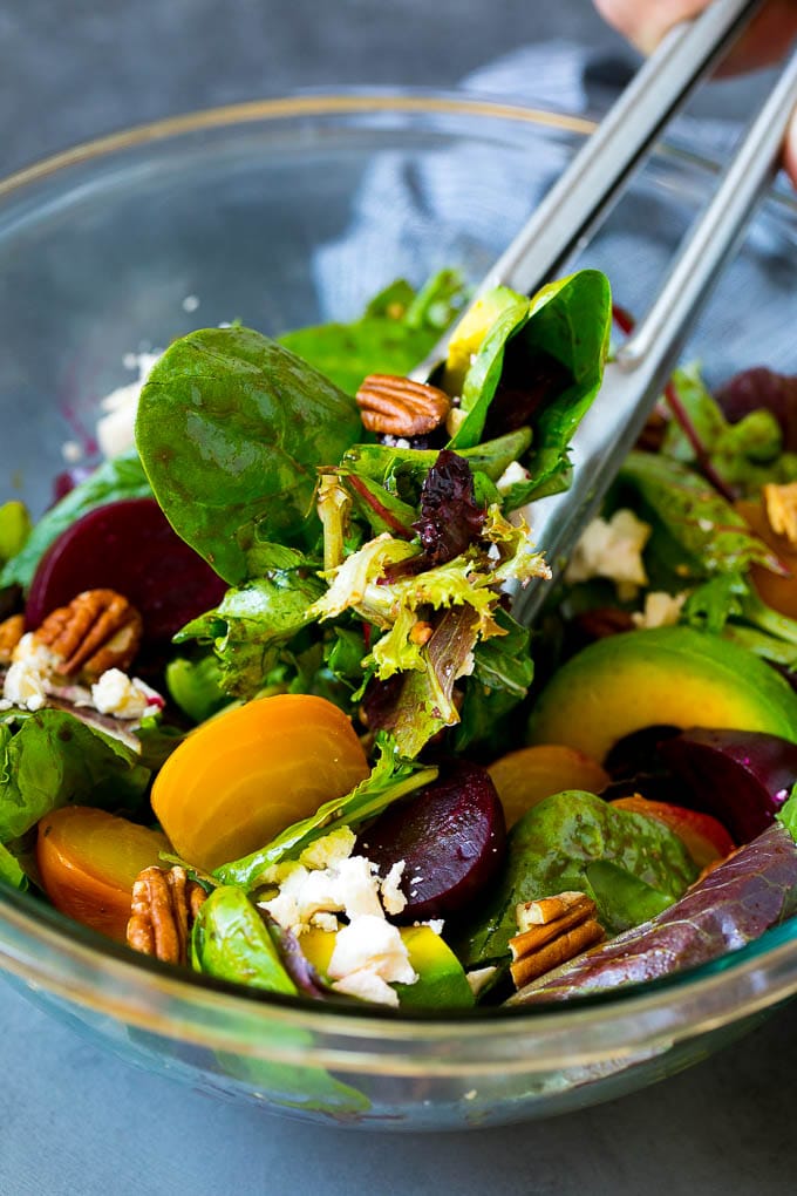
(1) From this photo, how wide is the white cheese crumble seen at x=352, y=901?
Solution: 25 millimetres
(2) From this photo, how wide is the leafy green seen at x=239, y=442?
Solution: 50 millimetres
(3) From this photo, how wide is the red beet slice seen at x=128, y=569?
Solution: 48 millimetres
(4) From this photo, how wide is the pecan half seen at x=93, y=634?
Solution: 22 millimetres
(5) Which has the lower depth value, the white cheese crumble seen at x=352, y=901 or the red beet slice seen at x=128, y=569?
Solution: the white cheese crumble
